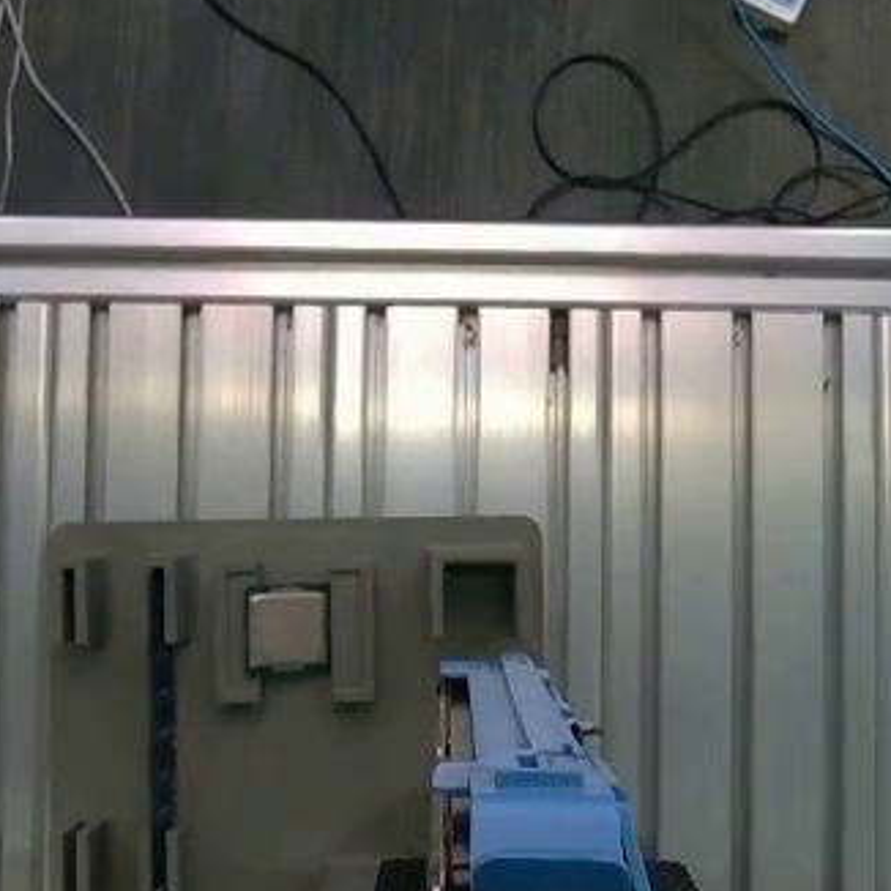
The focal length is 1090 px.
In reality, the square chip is 0.03 m wide.
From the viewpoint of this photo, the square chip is 0.45 m away.
